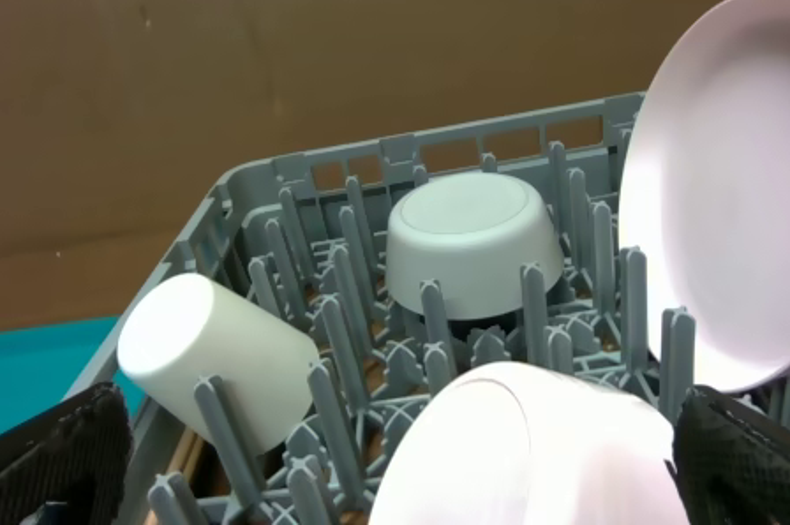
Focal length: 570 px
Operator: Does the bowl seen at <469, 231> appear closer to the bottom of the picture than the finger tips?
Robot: No.
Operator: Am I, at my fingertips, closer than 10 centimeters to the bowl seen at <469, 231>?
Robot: No.
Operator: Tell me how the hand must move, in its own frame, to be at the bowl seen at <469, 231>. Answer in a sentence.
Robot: The fingertips will meet the bowl seen at <469, 231> after a gripper-frame move of 3.7 centimeters to the right, 7.5 centimeters down and 21.4 centimeters forward.
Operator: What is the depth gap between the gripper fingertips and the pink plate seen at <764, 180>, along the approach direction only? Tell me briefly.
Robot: Looks like 17.9 centimeters.
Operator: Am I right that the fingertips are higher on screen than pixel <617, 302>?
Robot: No.
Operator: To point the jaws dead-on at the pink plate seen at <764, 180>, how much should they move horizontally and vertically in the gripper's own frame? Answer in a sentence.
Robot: The gripper should go 17.1 centimeters to the right and 3.0 centimeters down.
